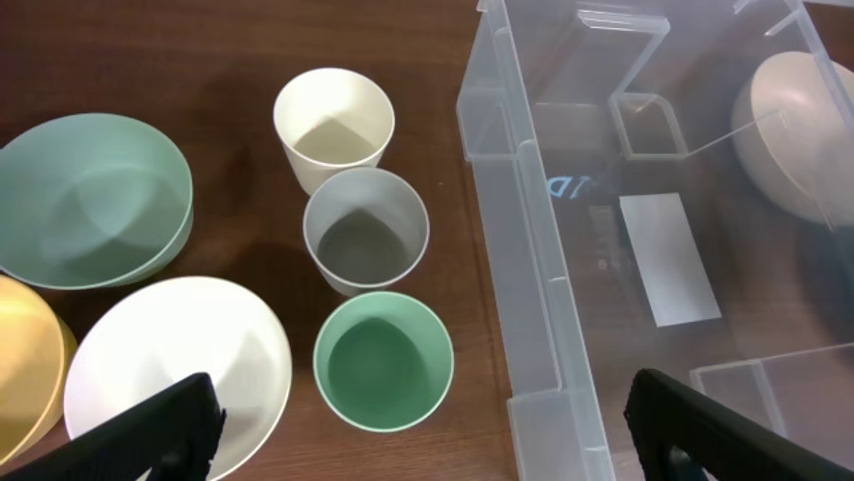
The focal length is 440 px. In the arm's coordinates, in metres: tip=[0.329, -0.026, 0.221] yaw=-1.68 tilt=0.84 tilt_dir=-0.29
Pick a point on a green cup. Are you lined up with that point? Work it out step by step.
Green cup: at (383, 349)
Spot straight below the gripper: (363, 402)
Gap right in the image ~ 0.013 m
Gap up in the image ~ 0.037 m
Image right, in the arm's axes = (cos(yaw), sin(yaw)) = (cos(-1.68), sin(-1.68)) = (-0.109, -0.994)
Image up, in the arm's axes = (-sin(yaw), cos(yaw)) = (0.994, -0.109)
Move = gap right * image right + gap up * image up = 0.013 * (-0.109, -0.994) + 0.037 * (0.994, -0.109) = (0.035, -0.017) m
Target = tip + move = (0.329, -0.026) + (0.035, -0.017) = (0.364, -0.043) m
Distance to move = sqrt(0.035**2 + (-0.017)**2) = 0.039 m
Lined up (within 0.02 m)? 0.039 >= 0.02, so no
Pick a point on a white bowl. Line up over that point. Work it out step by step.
White bowl: at (191, 326)
Spot straight below the gripper: (363, 402)
Gap right in the image ~ -0.117 m
Gap up in the image ~ 0.047 m
Image right, in the arm's axes = (cos(yaw), sin(yaw)) = (cos(-1.68), sin(-1.68)) = (-0.109, -0.994)
Image up, in the arm's axes = (-sin(yaw), cos(yaw)) = (0.994, -0.109)
Move = gap right * image right + gap up * image up = -0.117 * (-0.109, -0.994) + 0.047 * (0.994, -0.109) = (0.059, 0.111) m
Target = tip + move = (0.329, -0.026) + (0.059, 0.111) = (0.388, 0.085) m
Distance to move = sqrt(0.059**2 + 0.111**2) = 0.126 m
Lined up already (within 0.02 m)? 0.126 >= 0.02, so no
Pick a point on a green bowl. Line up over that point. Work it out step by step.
Green bowl: at (96, 181)
Spot straight below the gripper: (363, 402)
Gap right in the image ~ -0.202 m
Gap up in the image ~ 0.149 m
Image right, in the arm's axes = (cos(yaw), sin(yaw)) = (cos(-1.68), sin(-1.68)) = (-0.109, -0.994)
Image up, in the arm's axes = (-sin(yaw), cos(yaw)) = (0.994, -0.109)
Move = gap right * image right + gap up * image up = -0.202 * (-0.109, -0.994) + 0.149 * (0.994, -0.109) = (0.170, 0.185) m
Target = tip + move = (0.329, -0.026) + (0.170, 0.185) = (0.499, 0.159) m
Distance to move = sqrt(0.170**2 + 0.185**2) = 0.251 m
Lined up already (within 0.02 m)? 0.251 >= 0.02, so no
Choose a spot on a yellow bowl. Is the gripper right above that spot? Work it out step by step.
Yellow bowl: at (36, 340)
Spot straight below the gripper: (363, 402)
Gap right in the image ~ -0.209 m
Gap up in the image ~ 0.034 m
Image right, in the arm's axes = (cos(yaw), sin(yaw)) = (cos(-1.68), sin(-1.68)) = (-0.109, -0.994)
Image up, in the arm's axes = (-sin(yaw), cos(yaw)) = (0.994, -0.109)
Move = gap right * image right + gap up * image up = -0.209 * (-0.109, -0.994) + 0.034 * (0.994, -0.109) = (0.057, 0.204) m
Target = tip + move = (0.329, -0.026) + (0.057, 0.204) = (0.386, 0.178) m
Distance to move = sqrt(0.057**2 + 0.204**2) = 0.212 m
Lined up (within 0.02 m)? 0.212 >= 0.02, so no
